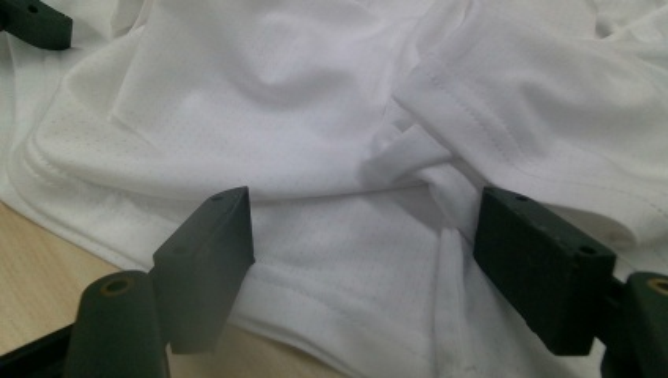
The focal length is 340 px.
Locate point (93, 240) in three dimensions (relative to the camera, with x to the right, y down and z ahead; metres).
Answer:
(-0.065, 0.014, 0.092)

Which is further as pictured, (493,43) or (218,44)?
(218,44)

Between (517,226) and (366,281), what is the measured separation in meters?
0.040

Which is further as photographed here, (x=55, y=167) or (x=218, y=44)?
(x=218, y=44)

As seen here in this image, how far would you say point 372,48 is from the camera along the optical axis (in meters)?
0.152

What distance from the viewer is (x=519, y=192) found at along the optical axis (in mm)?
90

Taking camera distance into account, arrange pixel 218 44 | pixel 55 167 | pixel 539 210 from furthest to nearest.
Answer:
pixel 218 44
pixel 55 167
pixel 539 210

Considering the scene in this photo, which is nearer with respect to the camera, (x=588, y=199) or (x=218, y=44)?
(x=588, y=199)

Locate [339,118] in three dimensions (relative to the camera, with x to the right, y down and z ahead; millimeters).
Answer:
(2, -25, 125)

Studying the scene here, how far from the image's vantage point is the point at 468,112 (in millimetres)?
93

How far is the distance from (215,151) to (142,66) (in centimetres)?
4.0

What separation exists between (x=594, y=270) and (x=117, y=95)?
0.140 metres

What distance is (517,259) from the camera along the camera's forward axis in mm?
79

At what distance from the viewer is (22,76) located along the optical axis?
0.140 m

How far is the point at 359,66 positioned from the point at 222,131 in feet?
0.205

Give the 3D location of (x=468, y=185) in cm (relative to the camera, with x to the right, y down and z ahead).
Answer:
(3.8, -0.1, 9.6)

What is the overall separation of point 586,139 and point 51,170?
0.162 m

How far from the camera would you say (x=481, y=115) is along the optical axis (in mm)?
93

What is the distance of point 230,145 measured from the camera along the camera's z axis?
0.113m

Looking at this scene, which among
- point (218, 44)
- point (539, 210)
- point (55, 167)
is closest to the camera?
point (539, 210)

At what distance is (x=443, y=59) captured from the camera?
95 millimetres

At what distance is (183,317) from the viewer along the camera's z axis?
6.6cm
